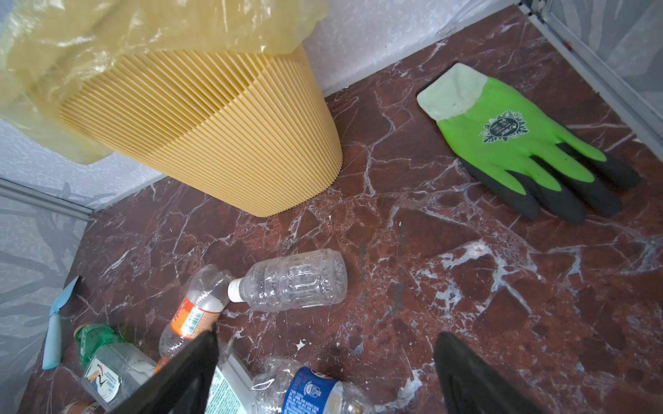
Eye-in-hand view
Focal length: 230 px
Determine if the end effector, advanced 100 mm along its pointing direction, would still be short of the green glove near <509, 139>. Format: JSON -> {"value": true}
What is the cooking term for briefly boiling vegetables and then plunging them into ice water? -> Blanching
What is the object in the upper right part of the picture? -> It is a green work glove with dark fingertips.
For the fingers to point straight at the green glove near <509, 139>, how much horizontal and vertical travel is needed, in mm? Format: JSON Count left and down as positive. -> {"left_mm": -218, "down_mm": -34}
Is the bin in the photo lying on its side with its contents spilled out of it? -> No, the bin is standing upright.
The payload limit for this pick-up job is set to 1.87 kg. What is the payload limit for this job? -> The payload limit is 1.87 kg.
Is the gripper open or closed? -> The gripper is open.
